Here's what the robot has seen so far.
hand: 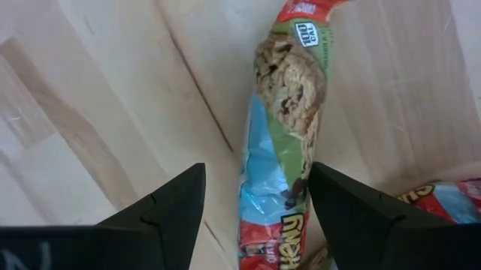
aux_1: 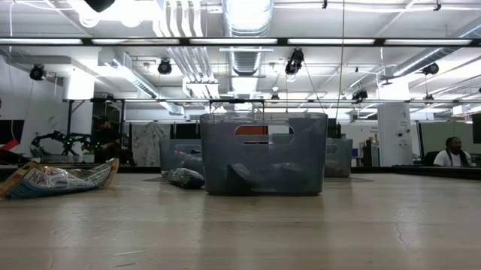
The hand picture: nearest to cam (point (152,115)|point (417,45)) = Point (417,45)
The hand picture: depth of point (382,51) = 0.087 metres
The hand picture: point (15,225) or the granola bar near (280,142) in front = The granola bar near (280,142)
